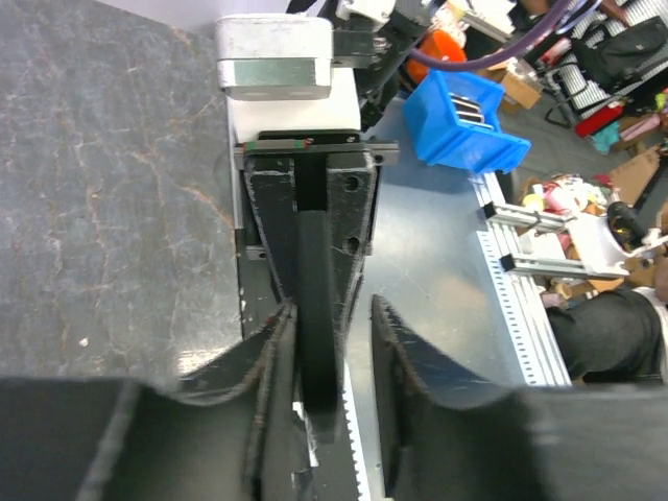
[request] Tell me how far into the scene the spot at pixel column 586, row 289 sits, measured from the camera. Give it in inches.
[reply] 92 inches
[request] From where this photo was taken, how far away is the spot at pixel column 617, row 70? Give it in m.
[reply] 3.21 meters
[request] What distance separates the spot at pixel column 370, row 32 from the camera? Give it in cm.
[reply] 15 centimeters
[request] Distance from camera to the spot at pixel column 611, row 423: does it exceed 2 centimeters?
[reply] yep
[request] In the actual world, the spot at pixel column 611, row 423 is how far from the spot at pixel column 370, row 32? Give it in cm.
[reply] 15 centimeters
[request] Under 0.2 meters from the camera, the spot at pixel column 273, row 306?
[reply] nope
